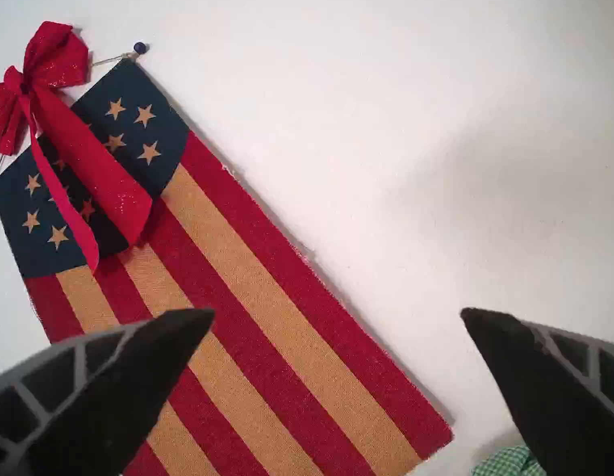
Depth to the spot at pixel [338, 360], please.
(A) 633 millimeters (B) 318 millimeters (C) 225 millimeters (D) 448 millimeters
D
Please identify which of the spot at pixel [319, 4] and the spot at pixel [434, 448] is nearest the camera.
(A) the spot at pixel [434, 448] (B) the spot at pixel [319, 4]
A
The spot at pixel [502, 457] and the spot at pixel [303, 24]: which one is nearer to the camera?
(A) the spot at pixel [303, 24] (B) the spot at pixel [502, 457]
B
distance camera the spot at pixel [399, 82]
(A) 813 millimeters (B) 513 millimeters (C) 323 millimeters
B
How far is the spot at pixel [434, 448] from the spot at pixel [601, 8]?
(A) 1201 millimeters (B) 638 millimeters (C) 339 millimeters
B
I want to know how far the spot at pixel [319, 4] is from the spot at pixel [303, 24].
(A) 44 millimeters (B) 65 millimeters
A
